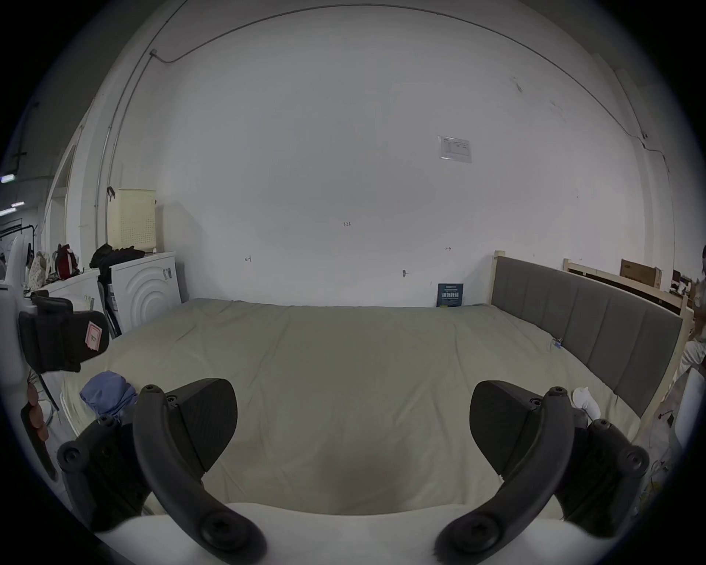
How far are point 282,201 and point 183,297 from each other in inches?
43.77

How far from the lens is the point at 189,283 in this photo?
50.14 inches

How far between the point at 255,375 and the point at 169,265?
1174mm

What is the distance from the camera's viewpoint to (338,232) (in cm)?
116.8

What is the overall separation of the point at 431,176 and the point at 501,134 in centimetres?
70.7

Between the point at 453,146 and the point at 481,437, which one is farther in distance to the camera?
the point at 453,146

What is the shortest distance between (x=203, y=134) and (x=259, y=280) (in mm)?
1235

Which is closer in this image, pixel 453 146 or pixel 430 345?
pixel 430 345

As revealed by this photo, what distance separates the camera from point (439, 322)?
35.80 inches

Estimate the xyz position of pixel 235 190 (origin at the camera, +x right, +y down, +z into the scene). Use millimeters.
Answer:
(-762, -595, 1126)

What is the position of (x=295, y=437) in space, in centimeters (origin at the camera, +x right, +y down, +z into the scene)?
(-12.1, 32.4, 34.9)

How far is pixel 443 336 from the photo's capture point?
2.537 ft

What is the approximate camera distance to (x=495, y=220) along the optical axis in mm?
1108

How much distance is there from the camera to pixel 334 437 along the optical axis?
0.357m

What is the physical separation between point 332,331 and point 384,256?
56.0 cm

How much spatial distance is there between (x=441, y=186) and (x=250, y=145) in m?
1.232

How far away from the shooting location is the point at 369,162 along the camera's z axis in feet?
3.521

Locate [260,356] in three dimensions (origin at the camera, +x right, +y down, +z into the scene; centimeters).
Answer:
(-31.2, 24.8, 63.0)

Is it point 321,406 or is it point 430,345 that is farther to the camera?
point 430,345

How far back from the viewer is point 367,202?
3.693ft

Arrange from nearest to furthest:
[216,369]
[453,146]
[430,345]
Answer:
[216,369], [430,345], [453,146]

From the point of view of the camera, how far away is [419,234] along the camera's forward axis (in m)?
1.155

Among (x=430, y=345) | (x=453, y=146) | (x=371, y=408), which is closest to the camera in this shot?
(x=371, y=408)
